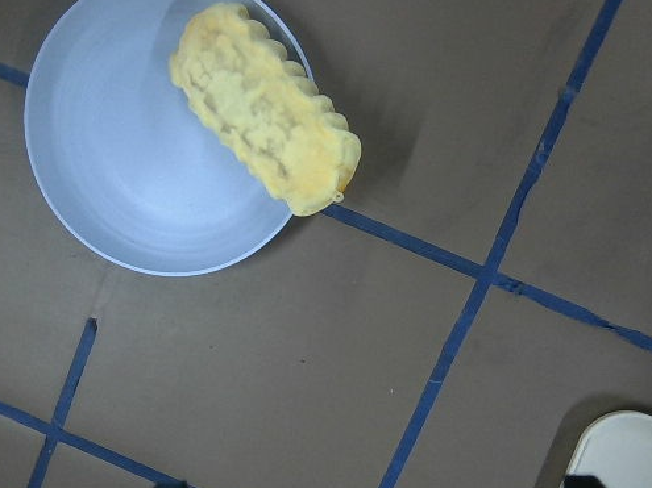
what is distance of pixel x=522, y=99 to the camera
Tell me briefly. 41.1 cm from the camera.
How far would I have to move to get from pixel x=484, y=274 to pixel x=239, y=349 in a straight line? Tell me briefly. Close to 18.2 cm.
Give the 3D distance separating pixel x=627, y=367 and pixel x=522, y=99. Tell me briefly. approx 19.8 cm
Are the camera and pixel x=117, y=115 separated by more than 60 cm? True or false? false
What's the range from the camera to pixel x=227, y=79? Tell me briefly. 37.8 cm from the camera.
